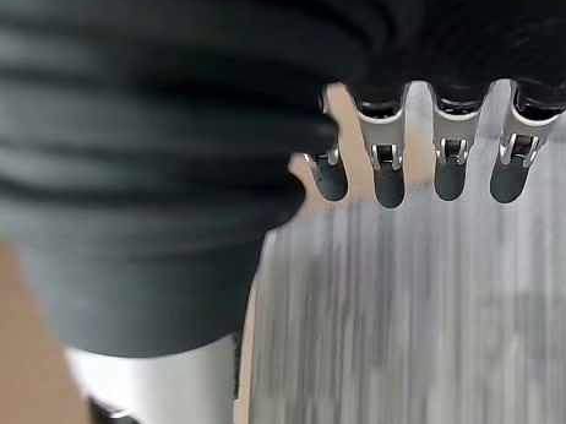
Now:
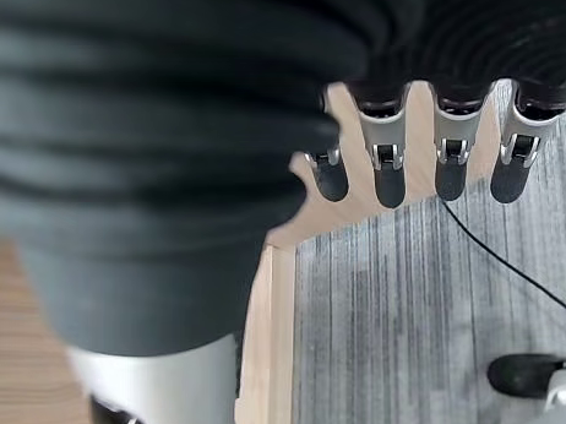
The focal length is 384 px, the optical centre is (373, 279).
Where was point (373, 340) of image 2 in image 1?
[325, 318]
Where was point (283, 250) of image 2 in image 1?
hidden
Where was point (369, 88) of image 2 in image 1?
on the gripper
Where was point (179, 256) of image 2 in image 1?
on the gripper
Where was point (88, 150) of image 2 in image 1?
on the gripper
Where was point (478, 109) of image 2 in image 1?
on the gripper
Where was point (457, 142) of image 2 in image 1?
on the gripper
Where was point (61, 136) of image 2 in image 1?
on the gripper
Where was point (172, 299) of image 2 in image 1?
on the gripper
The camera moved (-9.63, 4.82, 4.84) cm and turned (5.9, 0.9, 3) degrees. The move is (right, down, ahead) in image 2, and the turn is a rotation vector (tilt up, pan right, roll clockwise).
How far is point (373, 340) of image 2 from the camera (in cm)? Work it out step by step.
Same point in image 1: (325, 318)
Lens distortion: small
Corrected for the turn = (325, 318) rotated by (-5.9, -0.9, -3) degrees = (321, 361)
Disparity in x = 321 - 373 = -52 px
Pixels from centre = 321 - 373 = -52 px
Depth = (focal length * move right - pixels from centre * move ahead) / disparity = (384 * (-9.63) - (-52) * 4.84) / (-52) = (-3697.92 - (-251.68)) / (-52) = -3446.24 / (-52) = 66.3 cm
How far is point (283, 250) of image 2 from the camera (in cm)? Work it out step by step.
Same point in image 1: hidden, so can't triangulate
Depth by eye ~ 72.8 cm
